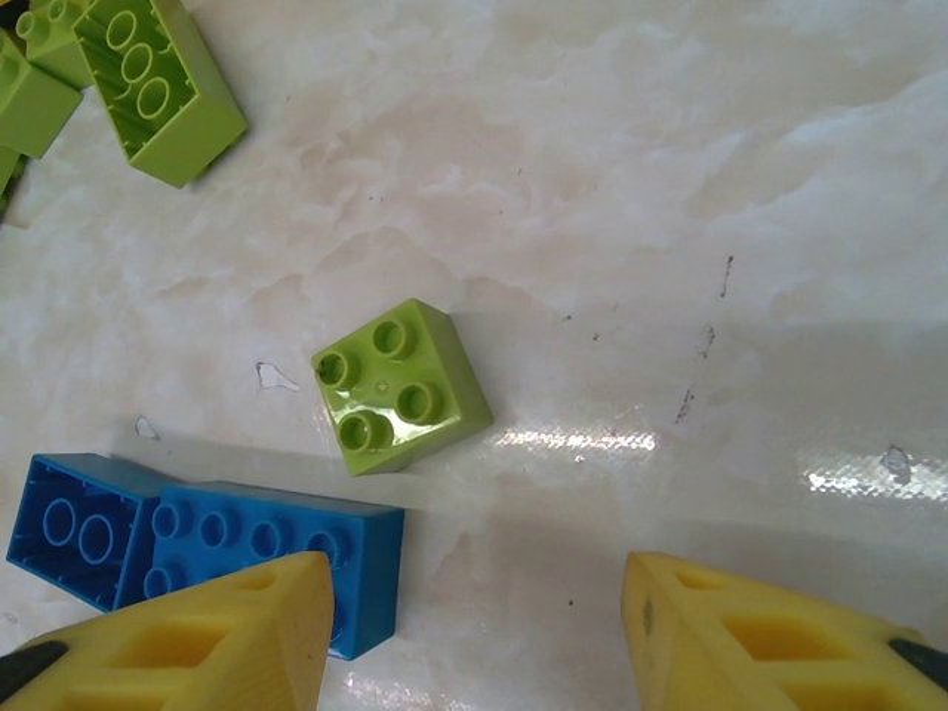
On a round trip from its current spot to the blue building block at (83, 536) and back, does the gripper's return leg head left in the camera view? no
Does the lime square lego at (37, 104) fall short of being as far from the camera as the green brick at (403, 396)? no
If the camera moved only as far as the lime square lego at (37, 104) is away, would it still fall short of the green brick at (403, 396)? no
Is the lime square lego at (37, 104) the wrong answer to 'which is more to the right in this image, the lime square lego at (37, 104) or the green brick at (403, 396)?' yes
Dragging the blue building block at (83, 536) to the right in the image: away from the centre or toward the centre? toward the centre
